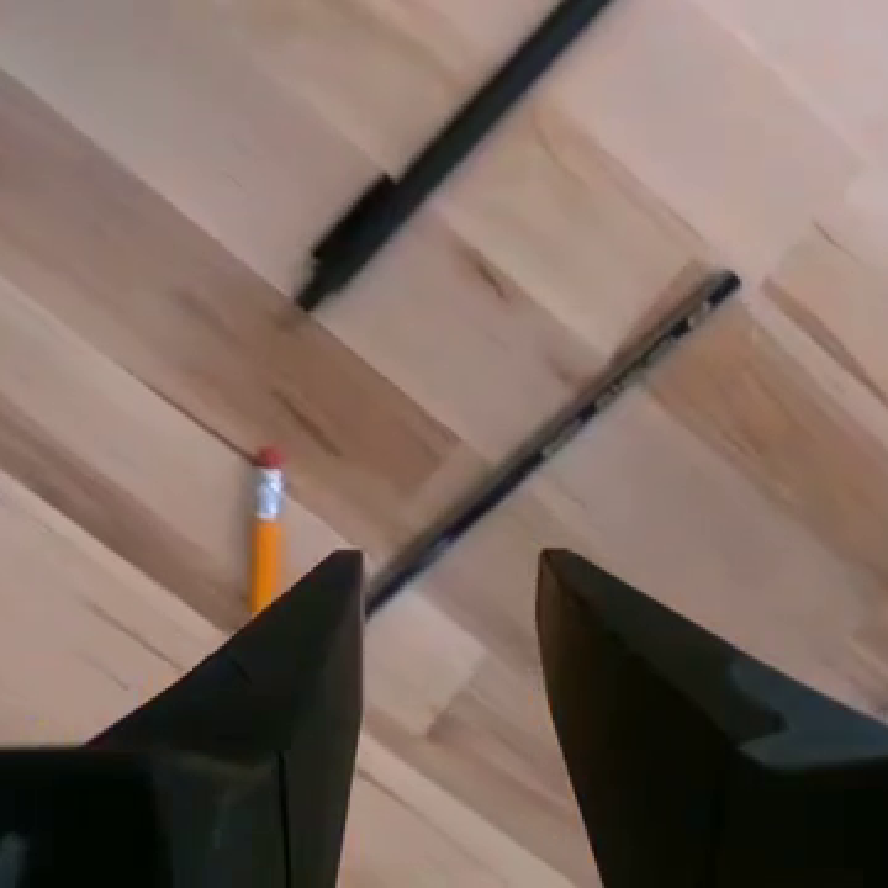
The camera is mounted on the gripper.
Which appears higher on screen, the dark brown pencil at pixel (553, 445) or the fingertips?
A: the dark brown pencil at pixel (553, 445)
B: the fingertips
A
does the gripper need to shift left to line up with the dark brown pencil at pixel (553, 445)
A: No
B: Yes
A
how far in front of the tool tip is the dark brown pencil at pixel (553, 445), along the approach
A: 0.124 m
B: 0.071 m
A
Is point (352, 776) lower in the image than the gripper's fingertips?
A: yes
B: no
A
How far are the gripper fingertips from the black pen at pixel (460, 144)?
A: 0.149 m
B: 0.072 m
A
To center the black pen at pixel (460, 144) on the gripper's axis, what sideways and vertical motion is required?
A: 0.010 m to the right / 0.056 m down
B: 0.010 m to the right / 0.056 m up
B
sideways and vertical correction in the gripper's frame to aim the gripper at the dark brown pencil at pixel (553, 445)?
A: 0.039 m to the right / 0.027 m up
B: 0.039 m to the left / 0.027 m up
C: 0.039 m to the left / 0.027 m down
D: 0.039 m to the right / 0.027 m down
D
